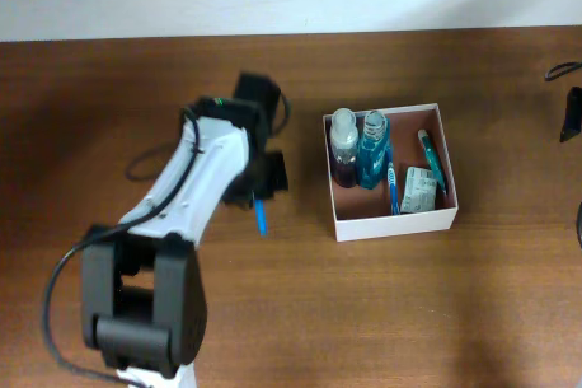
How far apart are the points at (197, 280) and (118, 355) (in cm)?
10.5
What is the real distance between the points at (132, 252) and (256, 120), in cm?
21.4
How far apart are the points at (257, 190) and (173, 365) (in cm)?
32.8
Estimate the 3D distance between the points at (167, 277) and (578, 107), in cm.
60.4
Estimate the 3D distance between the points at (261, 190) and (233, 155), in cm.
19.4
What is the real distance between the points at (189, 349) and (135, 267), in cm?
9.1
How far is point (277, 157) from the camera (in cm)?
83.2
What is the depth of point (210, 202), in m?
0.577
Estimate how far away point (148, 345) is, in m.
0.505
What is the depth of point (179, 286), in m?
0.485
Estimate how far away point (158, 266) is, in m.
0.483
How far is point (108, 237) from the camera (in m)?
0.489
